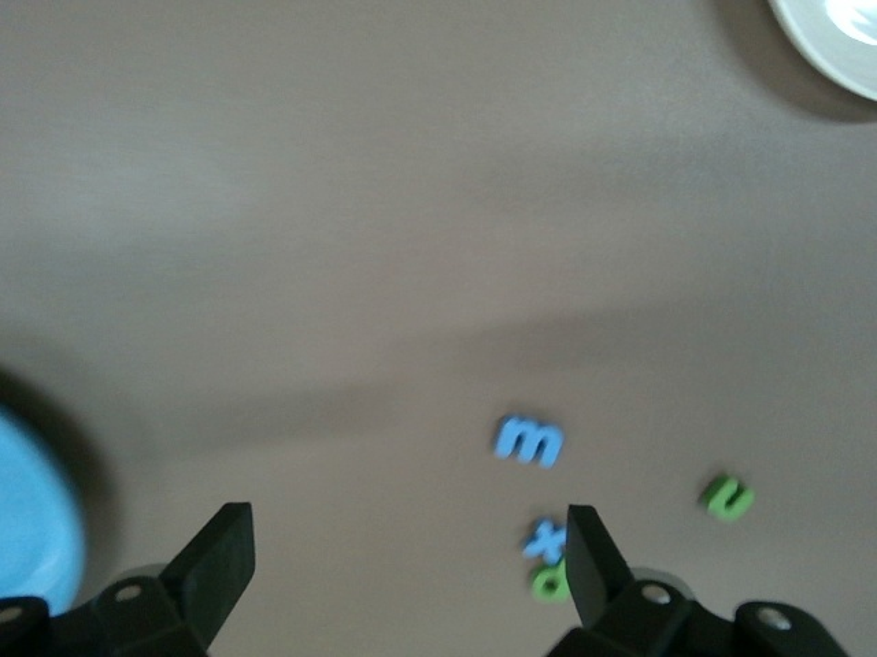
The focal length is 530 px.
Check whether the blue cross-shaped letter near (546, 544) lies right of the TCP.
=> yes
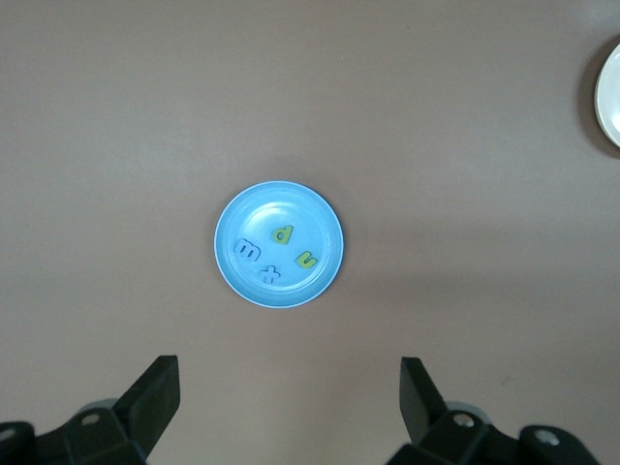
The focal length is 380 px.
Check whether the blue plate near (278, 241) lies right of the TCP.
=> no
